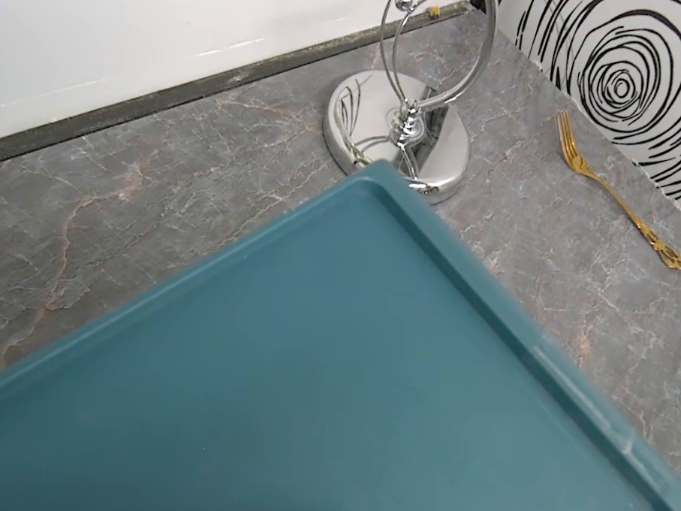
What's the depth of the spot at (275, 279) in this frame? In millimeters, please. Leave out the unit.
128
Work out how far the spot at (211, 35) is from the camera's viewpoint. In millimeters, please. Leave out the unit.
490
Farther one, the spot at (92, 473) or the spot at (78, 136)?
spot at (78, 136)
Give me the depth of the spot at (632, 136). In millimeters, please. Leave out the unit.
650
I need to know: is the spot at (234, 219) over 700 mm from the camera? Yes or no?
no
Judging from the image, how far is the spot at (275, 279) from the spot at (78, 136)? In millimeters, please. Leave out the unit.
354
